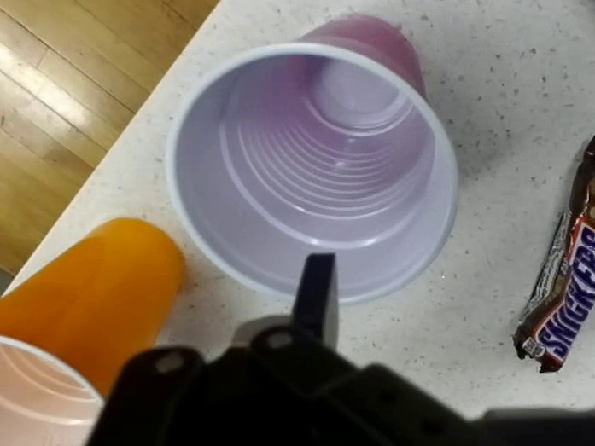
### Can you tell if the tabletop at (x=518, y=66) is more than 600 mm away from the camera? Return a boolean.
False

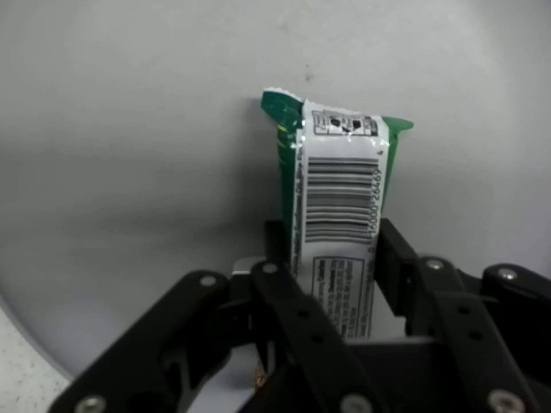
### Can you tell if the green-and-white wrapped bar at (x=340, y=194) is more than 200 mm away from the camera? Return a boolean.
False

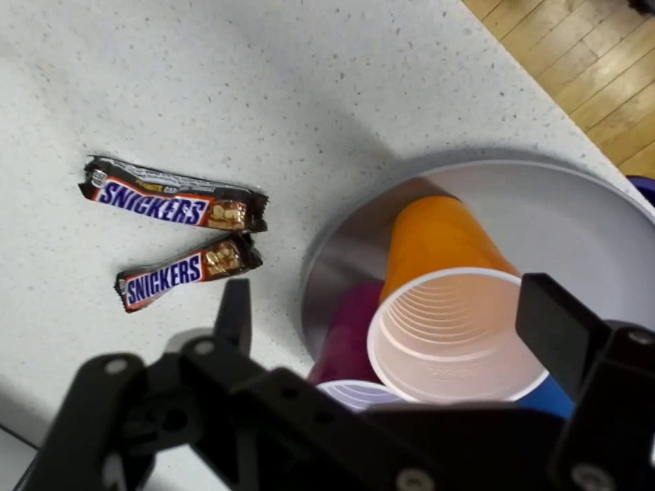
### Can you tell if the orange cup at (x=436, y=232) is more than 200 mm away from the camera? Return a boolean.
True

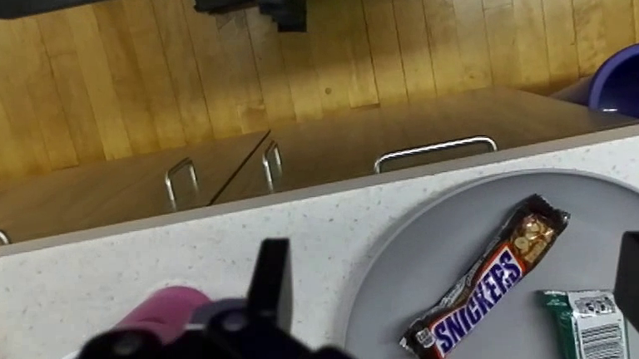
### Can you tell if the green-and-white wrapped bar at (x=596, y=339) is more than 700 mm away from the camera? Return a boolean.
False

